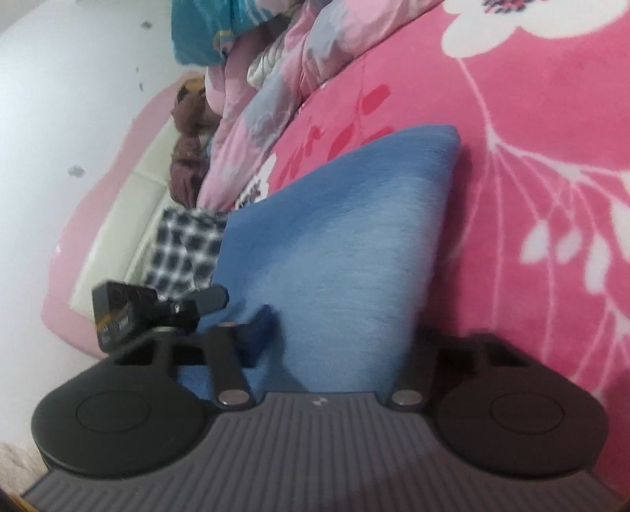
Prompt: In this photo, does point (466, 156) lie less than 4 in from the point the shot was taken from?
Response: No

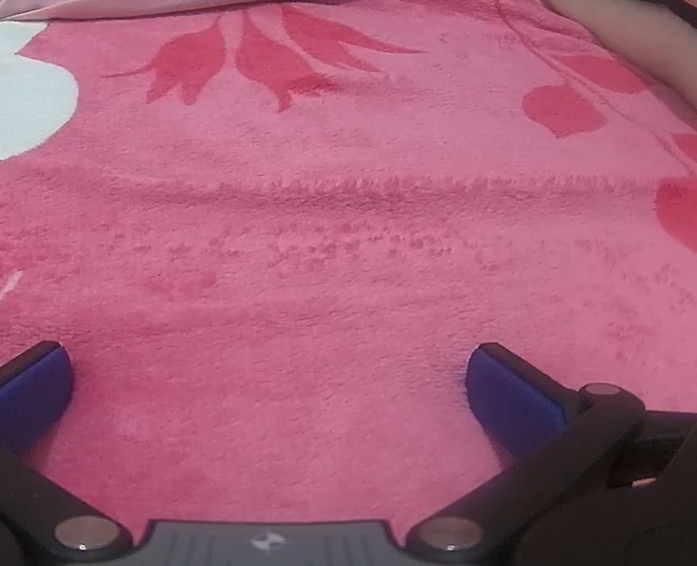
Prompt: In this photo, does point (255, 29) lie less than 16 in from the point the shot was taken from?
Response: Yes

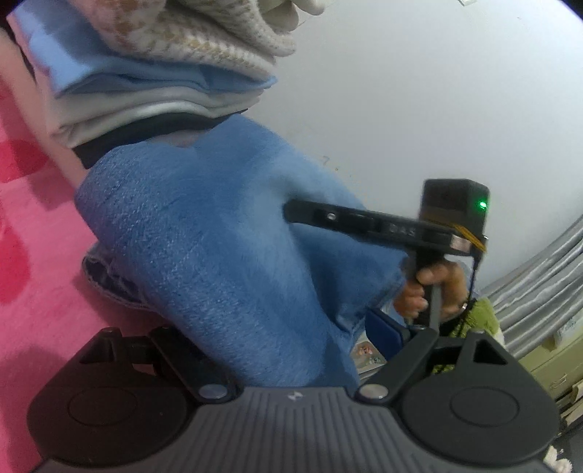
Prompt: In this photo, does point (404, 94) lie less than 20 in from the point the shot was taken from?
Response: No

